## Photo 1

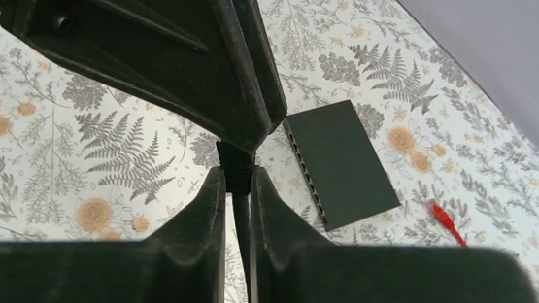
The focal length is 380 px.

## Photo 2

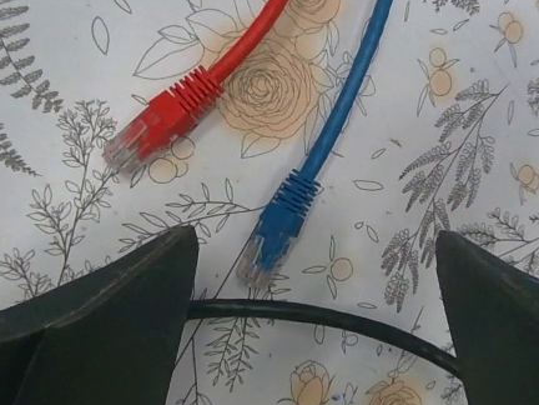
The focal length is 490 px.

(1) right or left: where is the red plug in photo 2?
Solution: left
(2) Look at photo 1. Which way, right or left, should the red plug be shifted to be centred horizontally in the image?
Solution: left
